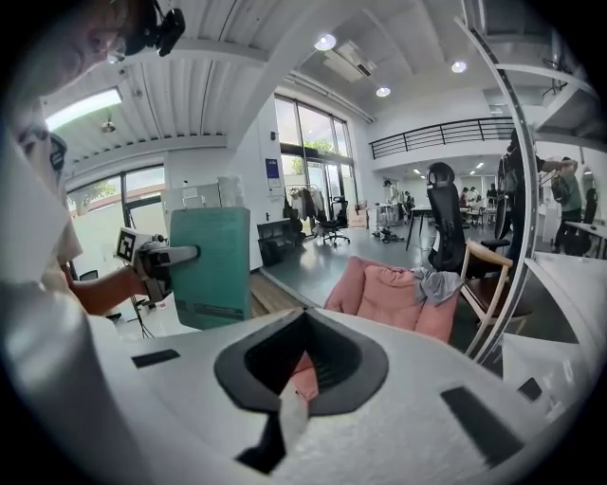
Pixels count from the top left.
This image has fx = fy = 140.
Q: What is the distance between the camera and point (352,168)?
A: 18.1 feet.
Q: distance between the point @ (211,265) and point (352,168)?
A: 21.0 feet.
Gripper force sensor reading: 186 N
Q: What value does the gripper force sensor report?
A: 186 N
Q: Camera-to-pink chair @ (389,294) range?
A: 2.3 feet.
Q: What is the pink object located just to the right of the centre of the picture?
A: A pink upholstered chair
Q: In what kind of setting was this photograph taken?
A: It was taken inside a spacious, white-walled workspace with a high ceiling and an upper balcony.
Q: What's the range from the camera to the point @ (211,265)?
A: 0.8 feet.
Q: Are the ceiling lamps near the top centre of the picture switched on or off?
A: Switched on
